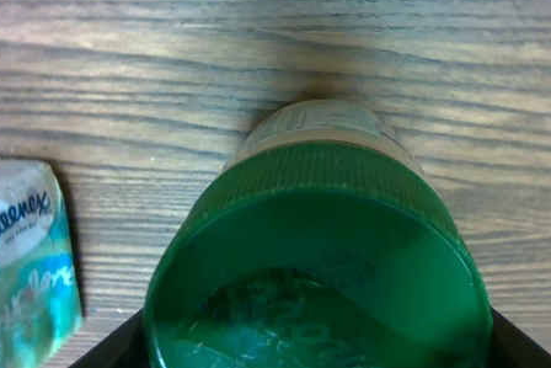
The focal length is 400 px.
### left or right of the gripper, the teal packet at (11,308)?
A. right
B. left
B

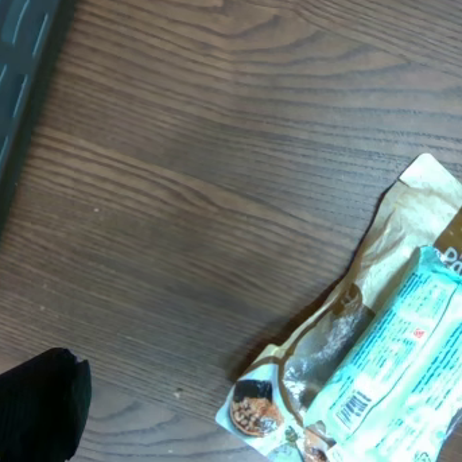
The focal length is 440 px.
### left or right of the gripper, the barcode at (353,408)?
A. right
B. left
A

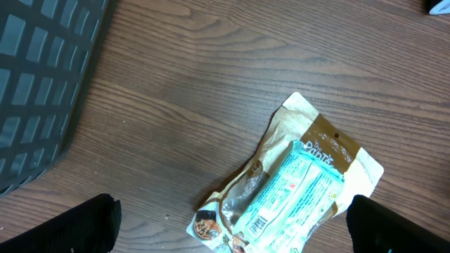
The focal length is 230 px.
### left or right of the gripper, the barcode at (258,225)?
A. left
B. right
B

